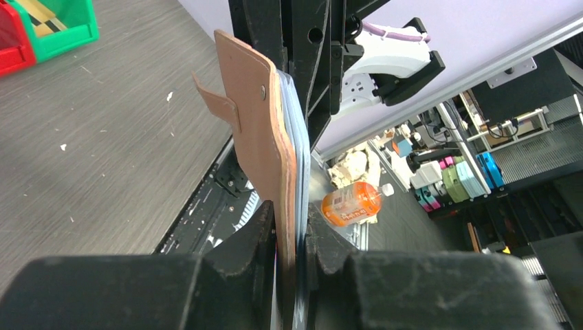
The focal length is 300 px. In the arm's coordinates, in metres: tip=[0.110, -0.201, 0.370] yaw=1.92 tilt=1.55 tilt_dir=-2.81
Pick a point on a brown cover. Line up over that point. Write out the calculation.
Brown cover: pixel (249, 108)
Going straight down, the gripper lands at: (59, 311)
Error right in the picture ≈ -0.036 m (measured parallel to the ground, though from here the point appears right of the landing spot)
Error up in the picture ≈ 0.032 m
Picture right, in the arm's axes = (cos(yaw), sin(yaw)) = (cos(1.92), sin(1.92)) = (-0.342, 0.940)
Picture up, in the arm's axes = (-sin(yaw), cos(yaw)) = (-0.940, -0.342)
Move = error right * picture right + error up * picture up = -0.036 * (-0.342, 0.940) + 0.032 * (-0.940, -0.342) = (-0.018, -0.045) m
New position = tip + move = (0.110, -0.201) + (-0.018, -0.045) = (0.092, -0.246) m
Length of the move = sqrt((-0.018)^2 + (-0.045)^2) = 0.048 m
Already lined up (within 0.02 m)? 0.048 >= 0.02, so no
